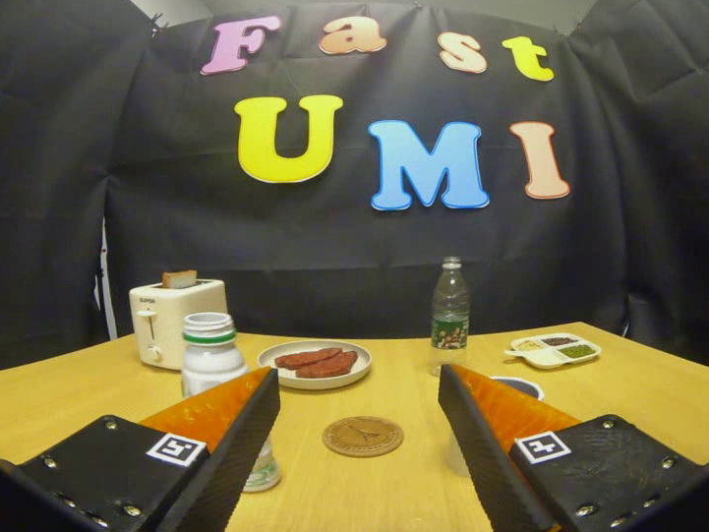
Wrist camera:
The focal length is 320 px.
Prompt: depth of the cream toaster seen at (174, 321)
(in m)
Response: roughly 0.451 meters

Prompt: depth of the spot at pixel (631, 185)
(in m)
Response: roughly 0.776 meters

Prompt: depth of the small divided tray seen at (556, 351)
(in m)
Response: roughly 0.482 meters

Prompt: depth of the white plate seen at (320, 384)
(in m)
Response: roughly 0.425 meters

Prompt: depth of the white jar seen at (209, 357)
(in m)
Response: roughly 0.197 meters

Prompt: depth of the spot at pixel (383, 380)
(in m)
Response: roughly 0.482 meters

